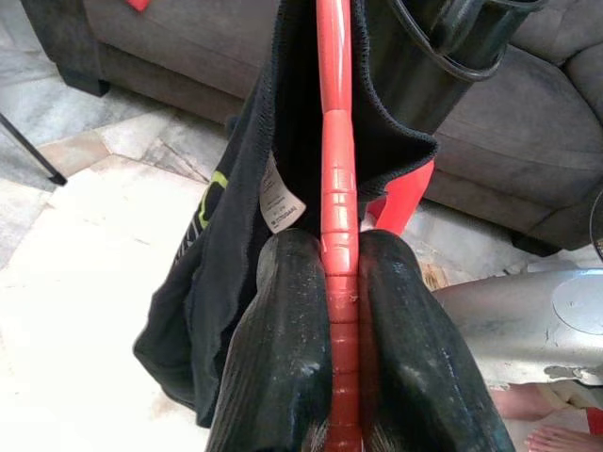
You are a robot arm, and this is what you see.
depth at the spot at (x=84, y=14): 99.3 cm
the spot at (x=60, y=95) z-depth: 117.1 cm
far object the spot at (x=504, y=262) vs the spot at (x=414, y=54): The spot at (x=504, y=262)
